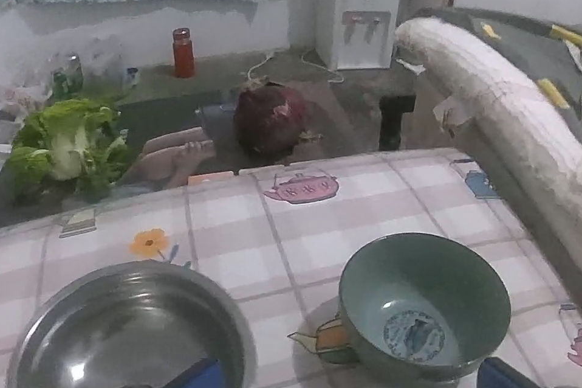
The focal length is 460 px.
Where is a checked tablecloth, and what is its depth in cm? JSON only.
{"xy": [347, 219], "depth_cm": 42.4}
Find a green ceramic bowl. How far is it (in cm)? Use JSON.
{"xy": [421, 311], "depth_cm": 34.7}
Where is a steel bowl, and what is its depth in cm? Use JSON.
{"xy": [131, 348], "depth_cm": 29.3}
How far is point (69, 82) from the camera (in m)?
1.420
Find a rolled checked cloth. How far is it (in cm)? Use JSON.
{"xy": [559, 160], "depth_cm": 43.0}
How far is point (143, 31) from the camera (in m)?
1.591
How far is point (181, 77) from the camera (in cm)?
164.8
